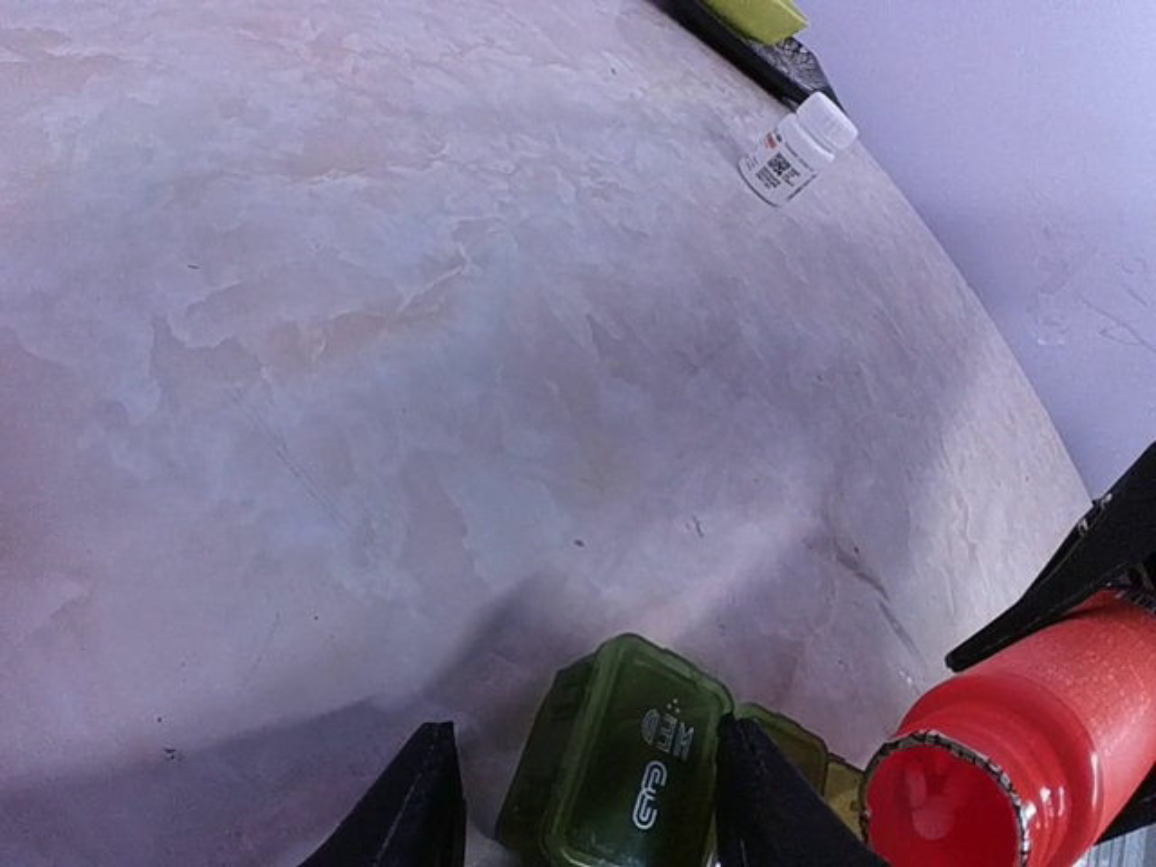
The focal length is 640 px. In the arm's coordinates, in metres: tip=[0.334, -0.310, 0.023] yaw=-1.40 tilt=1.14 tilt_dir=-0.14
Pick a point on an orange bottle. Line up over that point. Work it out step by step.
Orange bottle: at (1014, 763)
Going straight down, the gripper lands at: (588, 749)
Gap right in the image ≈ 0.055 m
Gap up in the image ≈ -0.012 m
Image right, in the arm's axes = (cos(yaw), sin(yaw)) = (cos(-1.40), sin(-1.40)) = (0.170, -0.985)
Image up, in the arm's axes = (-sin(yaw), cos(yaw)) = (0.985, 0.170)
Move = gap right × image right + gap up × image up = 0.055 × (0.170, -0.985) + (-0.012) × (0.985, 0.170) = (-0.002, -0.056) m
Goal = tip + move = (0.334, -0.310) + (-0.002, -0.056) = (0.332, -0.366) m
Distance to move = √((-0.002)² + (-0.056)²) = 0.056 m
Lined up before the move (within 0.02 m)? 0.056 ≥ 0.02, so no
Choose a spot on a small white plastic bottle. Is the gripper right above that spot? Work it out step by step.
Small white plastic bottle: at (808, 136)
Going straight down, the gripper lands at: (588, 749)
Gap right in the image ≈ 0.113 m
Gap up in the image ≈ 0.257 m
Image right, in the arm's axes = (cos(yaw), sin(yaw)) = (cos(-1.40), sin(-1.40)) = (0.170, -0.985)
Image up, in the arm's axes = (-sin(yaw), cos(yaw)) = (0.985, 0.170)
Move = gap right × image right + gap up × image up = 0.113 × (0.170, -0.985) + 0.257 × (0.985, 0.170) = (0.272, -0.068) m
Goal = tip + move = (0.334, -0.310) + (0.272, -0.068) = (0.606, -0.378) m
Distance to move = √(0.272² + (-0.068)²) = 0.280 m
Lined up (within 0.02 m)? 0.280 ≥ 0.02, so no
